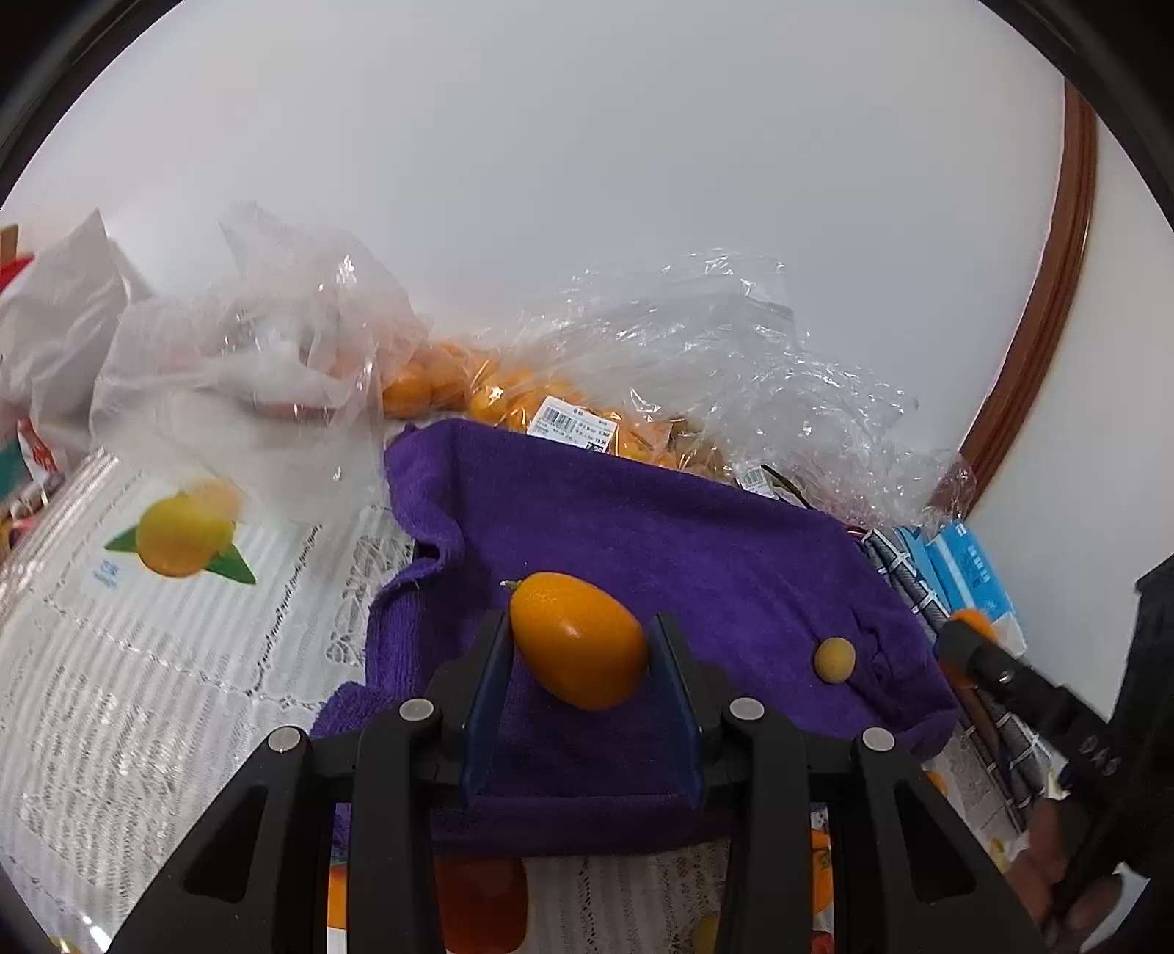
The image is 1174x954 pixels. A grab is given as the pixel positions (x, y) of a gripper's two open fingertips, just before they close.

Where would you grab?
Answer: [[822, 632], [836, 711]]

